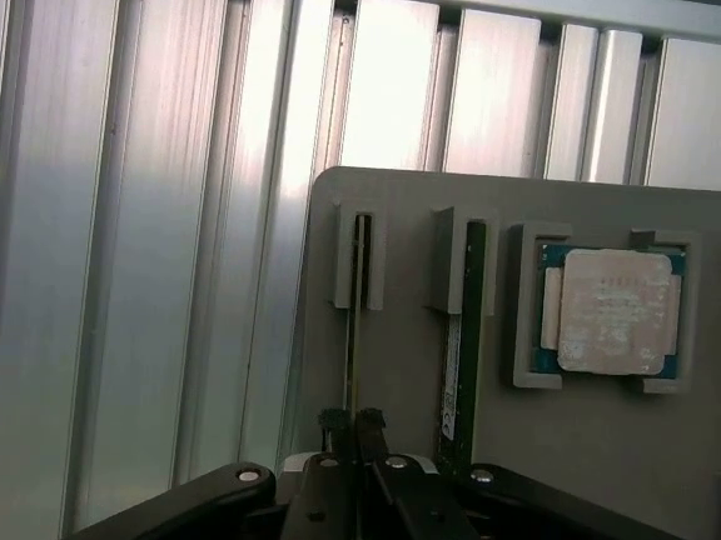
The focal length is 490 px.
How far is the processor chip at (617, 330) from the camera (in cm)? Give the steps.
Physical size ≈ 4.3 cm
Opposite edges: (614, 374), (623, 250)
Size in pixels = sqrt((623 - 614)^2 + (374 - 250)^2) = 124 px
Depth = focal length * physical size / size in pixels = 490 * 4.3 / 124 = 17.0 cm
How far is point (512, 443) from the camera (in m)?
0.182
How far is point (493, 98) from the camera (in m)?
0.189
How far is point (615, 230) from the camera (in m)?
0.182
